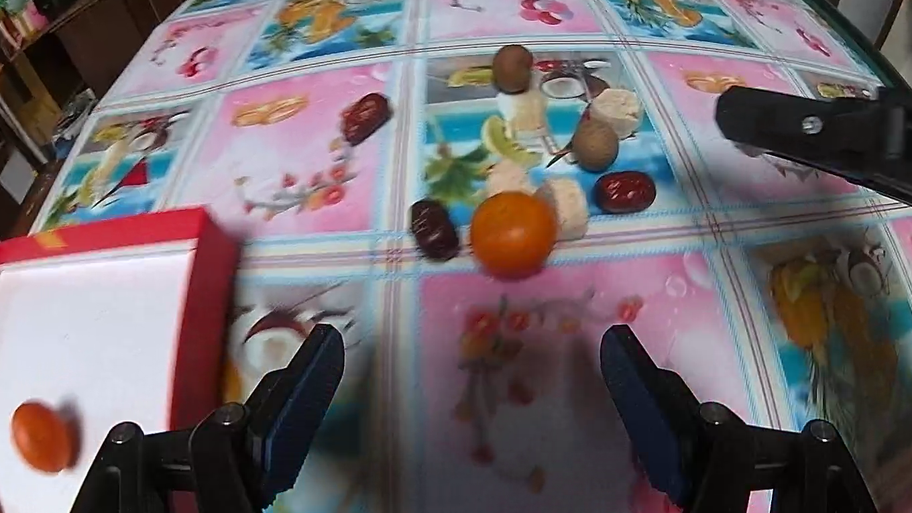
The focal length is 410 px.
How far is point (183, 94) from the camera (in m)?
0.254
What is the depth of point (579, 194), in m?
0.157
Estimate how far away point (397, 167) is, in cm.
19.7
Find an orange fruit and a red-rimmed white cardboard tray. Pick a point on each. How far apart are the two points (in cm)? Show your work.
Orange fruit: at (511, 229), depth ≈ 14.5 cm
Red-rimmed white cardboard tray: at (135, 311), depth ≈ 14.3 cm
Offset across the image ≈ 17.6 cm
Depth offset = 14.5 - 14.3 = 0.2 cm
Straight-line distance = √(offset across the image² + depth offset²) = √(17.6² + 0.2²) = 17.6 cm
